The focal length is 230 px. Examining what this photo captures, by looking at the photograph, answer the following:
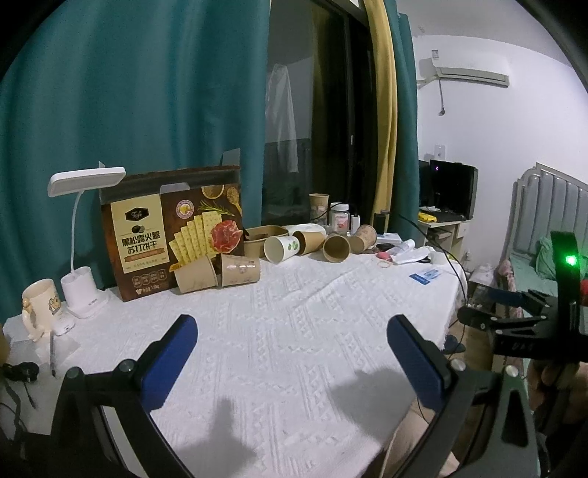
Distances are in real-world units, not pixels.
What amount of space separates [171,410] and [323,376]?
20.3cm

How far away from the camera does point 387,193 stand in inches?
44.43

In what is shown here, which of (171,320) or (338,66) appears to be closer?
(171,320)

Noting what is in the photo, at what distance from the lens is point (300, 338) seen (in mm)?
340

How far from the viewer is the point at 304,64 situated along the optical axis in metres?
1.21

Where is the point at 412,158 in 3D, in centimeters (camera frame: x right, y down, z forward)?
(66.3, -50.0, 102.7)

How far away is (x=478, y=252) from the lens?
5.360 ft

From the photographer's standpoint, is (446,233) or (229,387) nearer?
(229,387)

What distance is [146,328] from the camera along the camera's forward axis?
32.6 centimetres

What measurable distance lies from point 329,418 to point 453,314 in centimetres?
38.3

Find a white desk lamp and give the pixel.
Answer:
(82, 293)

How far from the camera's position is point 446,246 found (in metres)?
1.46

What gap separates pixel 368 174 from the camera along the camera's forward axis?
117.9cm

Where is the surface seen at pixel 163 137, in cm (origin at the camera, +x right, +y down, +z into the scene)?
(-32.2, -28.6, 45.2)

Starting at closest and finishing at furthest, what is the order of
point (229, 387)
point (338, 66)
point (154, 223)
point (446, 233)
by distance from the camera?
1. point (229, 387)
2. point (154, 223)
3. point (338, 66)
4. point (446, 233)

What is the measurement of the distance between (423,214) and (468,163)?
103.6cm

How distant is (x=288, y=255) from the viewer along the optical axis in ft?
1.99

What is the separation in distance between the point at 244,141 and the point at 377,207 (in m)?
0.81

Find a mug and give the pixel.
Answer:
(39, 305)

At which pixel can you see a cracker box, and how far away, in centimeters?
[173, 235], 44.0 centimeters
